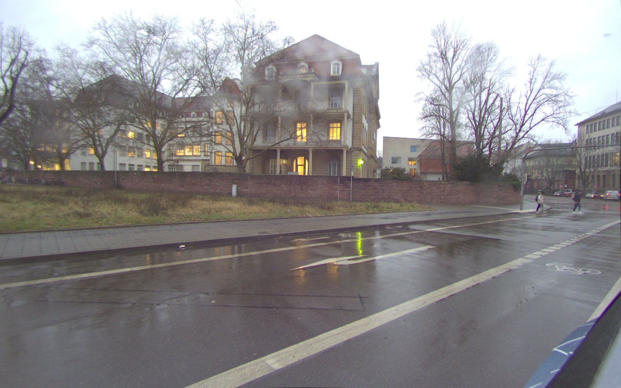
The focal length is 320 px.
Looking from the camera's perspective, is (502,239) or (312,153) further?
(312,153)

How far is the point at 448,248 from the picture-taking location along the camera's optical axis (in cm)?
854

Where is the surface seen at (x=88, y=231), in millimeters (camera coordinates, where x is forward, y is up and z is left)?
(8949, -1109, 6067)

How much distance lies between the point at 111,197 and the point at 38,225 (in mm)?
6712

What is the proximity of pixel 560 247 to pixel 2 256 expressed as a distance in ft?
43.8

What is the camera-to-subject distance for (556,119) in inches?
1248

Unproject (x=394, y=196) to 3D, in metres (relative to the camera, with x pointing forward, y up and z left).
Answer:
(30.63, -0.59, -8.39)

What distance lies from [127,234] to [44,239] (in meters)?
1.75

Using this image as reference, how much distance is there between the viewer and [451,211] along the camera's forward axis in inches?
821

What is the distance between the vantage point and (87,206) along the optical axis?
12560 mm

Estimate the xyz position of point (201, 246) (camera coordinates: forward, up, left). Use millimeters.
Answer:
(8491, -1431, 2761)

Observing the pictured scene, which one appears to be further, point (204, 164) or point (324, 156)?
point (204, 164)

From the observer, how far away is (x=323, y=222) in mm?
12972

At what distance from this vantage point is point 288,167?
45.2m

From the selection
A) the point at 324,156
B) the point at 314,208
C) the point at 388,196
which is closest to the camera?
the point at 314,208

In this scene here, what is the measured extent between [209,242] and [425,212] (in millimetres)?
14537

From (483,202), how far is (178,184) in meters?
32.9

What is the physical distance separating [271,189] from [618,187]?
276 ft

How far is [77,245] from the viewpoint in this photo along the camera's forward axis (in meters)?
7.36

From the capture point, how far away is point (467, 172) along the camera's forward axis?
32.4m

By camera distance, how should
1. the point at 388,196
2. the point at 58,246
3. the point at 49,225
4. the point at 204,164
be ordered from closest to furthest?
the point at 58,246
the point at 49,225
the point at 388,196
the point at 204,164

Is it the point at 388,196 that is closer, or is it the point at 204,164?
the point at 388,196

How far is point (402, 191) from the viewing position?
30655mm
